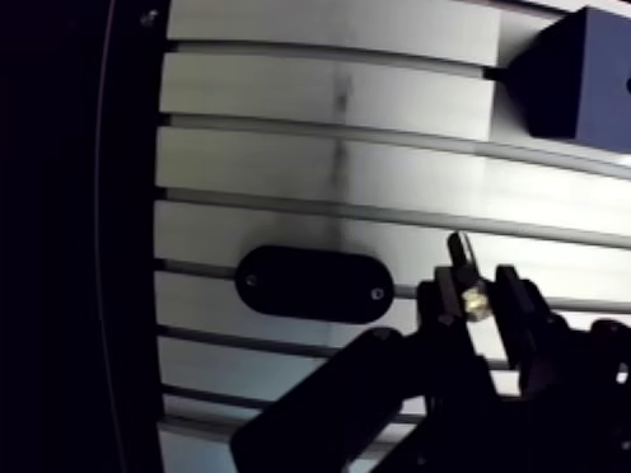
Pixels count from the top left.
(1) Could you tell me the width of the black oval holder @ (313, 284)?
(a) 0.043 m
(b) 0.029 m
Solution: (a)
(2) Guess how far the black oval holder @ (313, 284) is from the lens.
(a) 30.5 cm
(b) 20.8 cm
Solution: (a)
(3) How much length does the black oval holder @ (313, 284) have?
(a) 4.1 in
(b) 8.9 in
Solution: (a)
